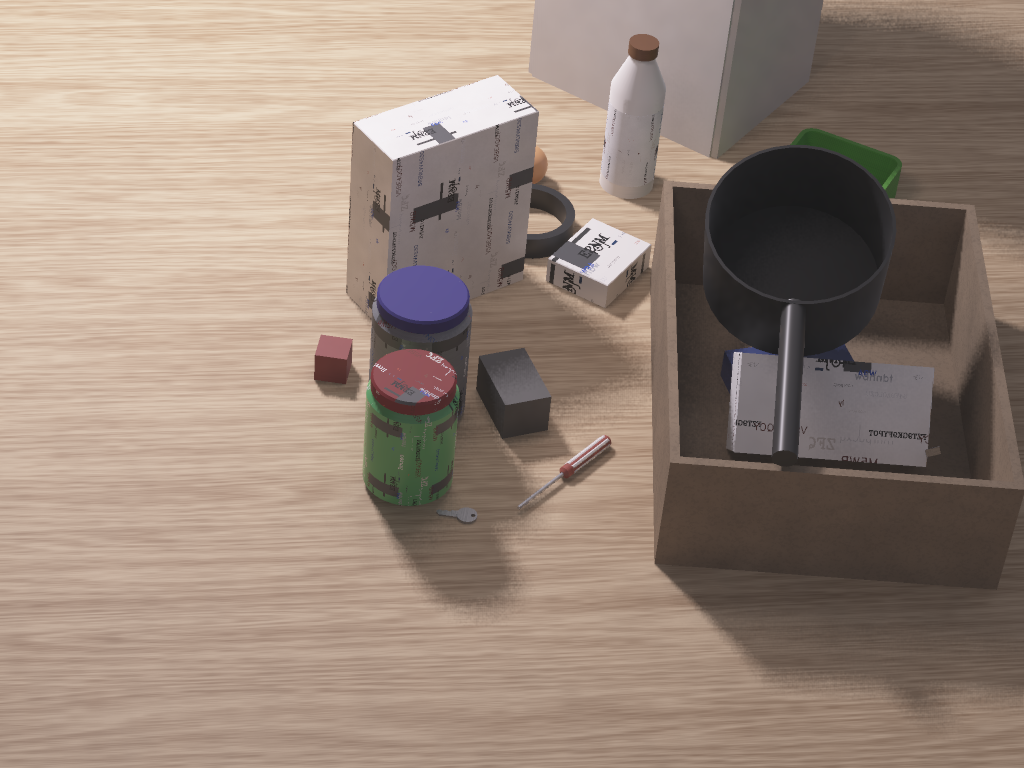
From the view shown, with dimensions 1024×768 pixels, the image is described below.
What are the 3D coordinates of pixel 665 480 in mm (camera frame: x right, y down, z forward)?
(131, 82, 2132)

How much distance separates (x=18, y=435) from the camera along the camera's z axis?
88.28 inches

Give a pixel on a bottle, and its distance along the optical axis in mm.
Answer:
(634, 122), 2516 mm

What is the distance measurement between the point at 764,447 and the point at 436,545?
1.009 ft

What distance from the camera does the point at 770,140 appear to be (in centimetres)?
267.7

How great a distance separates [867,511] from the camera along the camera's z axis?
213.0 cm

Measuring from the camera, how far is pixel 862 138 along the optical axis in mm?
2693

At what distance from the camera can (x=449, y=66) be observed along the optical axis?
8.984 ft

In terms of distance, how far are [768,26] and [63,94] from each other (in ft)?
2.439

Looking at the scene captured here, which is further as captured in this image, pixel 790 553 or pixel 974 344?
pixel 974 344

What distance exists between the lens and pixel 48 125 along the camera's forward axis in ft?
8.533

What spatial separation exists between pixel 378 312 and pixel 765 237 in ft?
1.246

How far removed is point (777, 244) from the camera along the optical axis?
233.2 cm

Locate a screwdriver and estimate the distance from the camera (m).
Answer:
(575,464), 2.251 m

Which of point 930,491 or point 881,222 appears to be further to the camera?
point 881,222

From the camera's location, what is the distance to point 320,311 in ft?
7.890

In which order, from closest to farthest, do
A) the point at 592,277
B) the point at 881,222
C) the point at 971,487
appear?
the point at 971,487 < the point at 881,222 < the point at 592,277

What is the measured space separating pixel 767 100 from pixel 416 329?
66.3 centimetres

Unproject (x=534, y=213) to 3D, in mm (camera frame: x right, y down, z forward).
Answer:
(23, -173, 2548)
